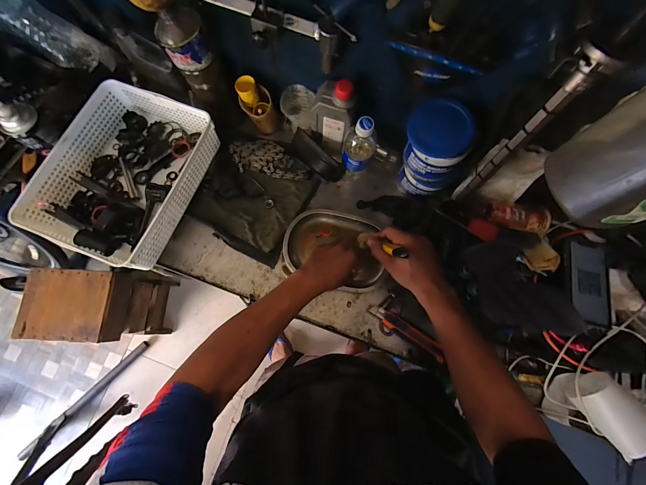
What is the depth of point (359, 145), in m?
0.54
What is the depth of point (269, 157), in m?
0.62
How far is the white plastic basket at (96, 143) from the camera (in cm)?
56.0
